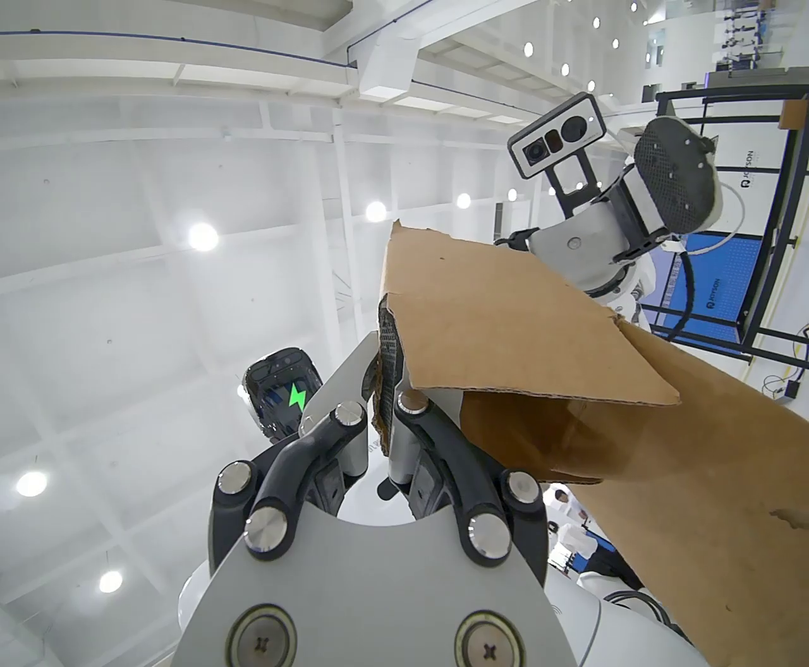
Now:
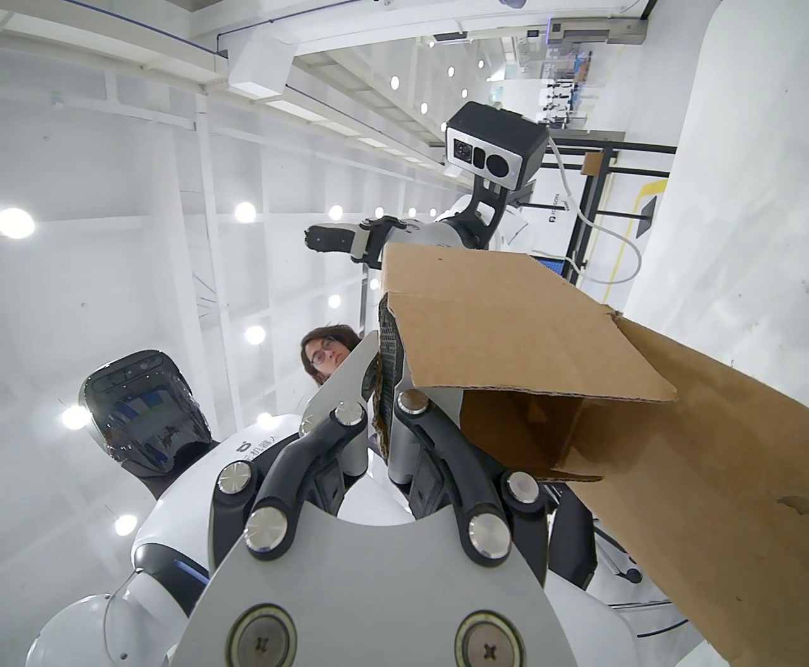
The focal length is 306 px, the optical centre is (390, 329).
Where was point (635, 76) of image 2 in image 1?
out of view
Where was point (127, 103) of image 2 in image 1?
[281, 126]
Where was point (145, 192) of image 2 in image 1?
[298, 201]
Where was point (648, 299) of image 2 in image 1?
out of view
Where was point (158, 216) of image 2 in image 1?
[308, 222]
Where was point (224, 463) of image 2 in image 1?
hidden
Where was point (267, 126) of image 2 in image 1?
[394, 125]
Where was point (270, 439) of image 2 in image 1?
hidden
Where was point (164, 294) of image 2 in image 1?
[314, 287]
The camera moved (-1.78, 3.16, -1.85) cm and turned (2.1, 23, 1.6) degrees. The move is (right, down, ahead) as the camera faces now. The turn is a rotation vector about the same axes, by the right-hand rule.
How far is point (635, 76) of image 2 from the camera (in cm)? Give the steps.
In image 1: out of view, so can't triangulate
Depth ≈ 296.1 cm
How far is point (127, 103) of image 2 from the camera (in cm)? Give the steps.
In image 1: (281, 126)
Lens distortion: too large to triangulate
Depth ≈ 253.0 cm
